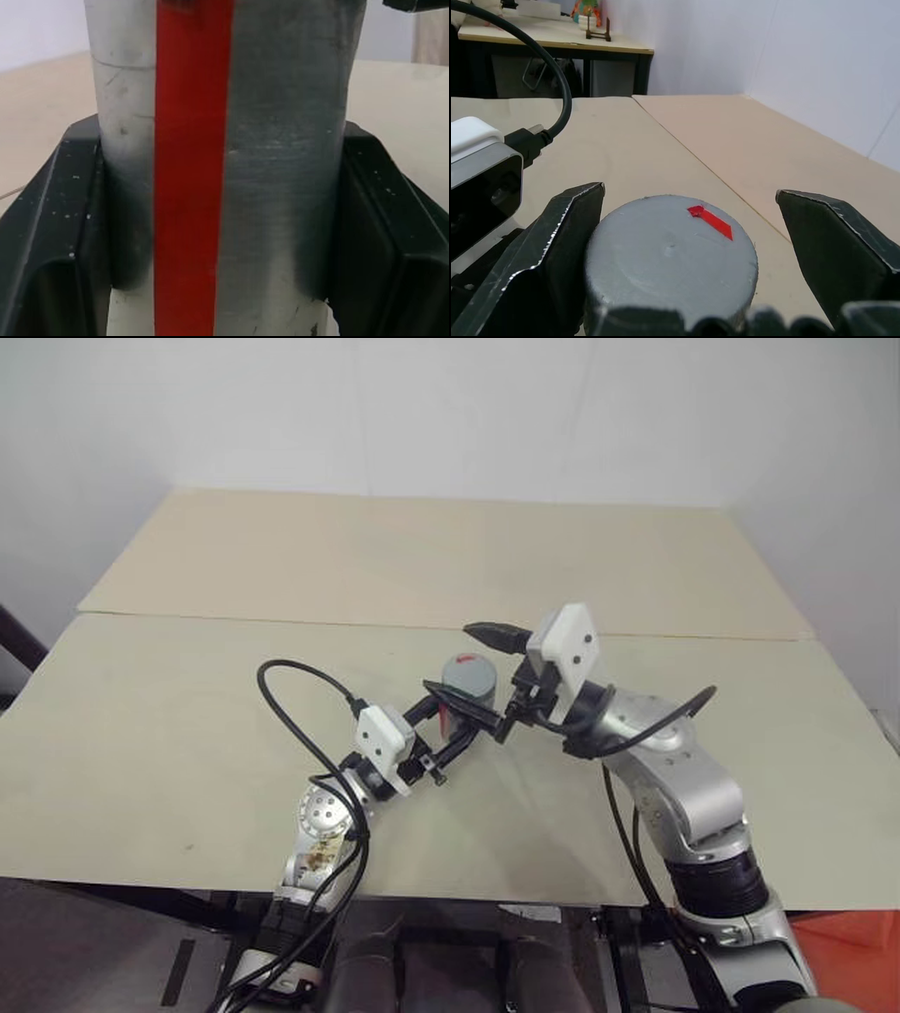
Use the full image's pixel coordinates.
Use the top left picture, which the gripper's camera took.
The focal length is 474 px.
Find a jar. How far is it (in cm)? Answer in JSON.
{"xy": [190, 168], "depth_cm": 6.5}
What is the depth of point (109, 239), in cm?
7.6
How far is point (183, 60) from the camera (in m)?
0.06
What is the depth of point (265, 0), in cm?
5.8
